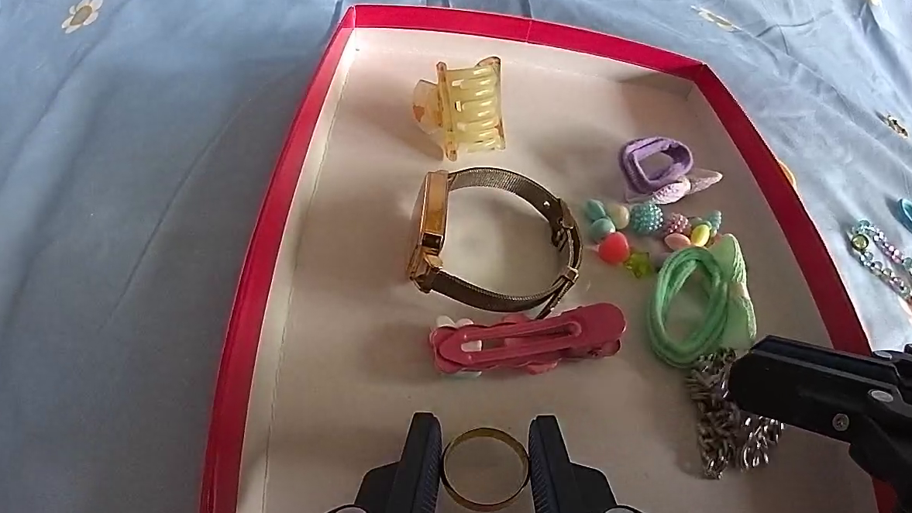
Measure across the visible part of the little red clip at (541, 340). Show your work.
Real size ≈ 5.7 cm
Endpoints: (434, 354), (624, 331)
Size in pixels = √((624 − 434)² + (354 − 331)²) = 191 px
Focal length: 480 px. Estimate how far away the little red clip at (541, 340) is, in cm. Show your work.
Depth = focal length × real size / size in pixels = 480 × 5.7 / 191 = 14.3 cm
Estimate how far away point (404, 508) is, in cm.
8.3
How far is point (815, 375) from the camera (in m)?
0.109
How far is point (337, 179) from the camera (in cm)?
17.4
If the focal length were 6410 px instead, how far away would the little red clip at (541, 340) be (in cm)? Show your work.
Depth = focal length × real size / size in pixels = 6410 × 5.7 / 191 = 191.3 cm
